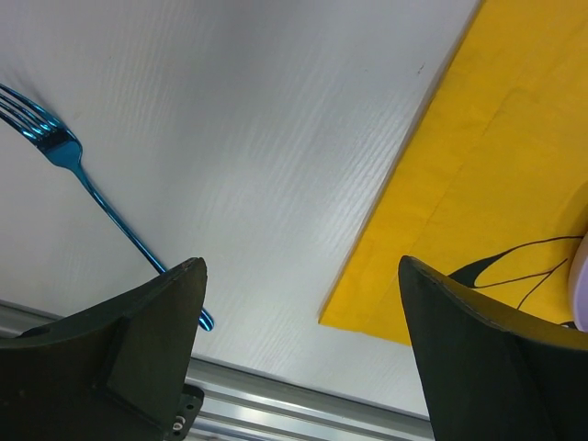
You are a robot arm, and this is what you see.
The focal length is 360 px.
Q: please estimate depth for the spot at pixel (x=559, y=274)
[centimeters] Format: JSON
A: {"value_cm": 29.0}
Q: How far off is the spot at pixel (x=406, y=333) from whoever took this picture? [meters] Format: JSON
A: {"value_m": 0.310}
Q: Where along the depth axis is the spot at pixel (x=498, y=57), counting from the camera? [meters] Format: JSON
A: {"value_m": 0.213}
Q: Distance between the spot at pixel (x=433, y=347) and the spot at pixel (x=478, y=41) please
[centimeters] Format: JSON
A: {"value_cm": 18.6}
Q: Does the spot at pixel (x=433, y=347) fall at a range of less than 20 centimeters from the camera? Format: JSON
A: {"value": true}
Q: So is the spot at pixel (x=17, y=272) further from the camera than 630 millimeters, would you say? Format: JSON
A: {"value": false}
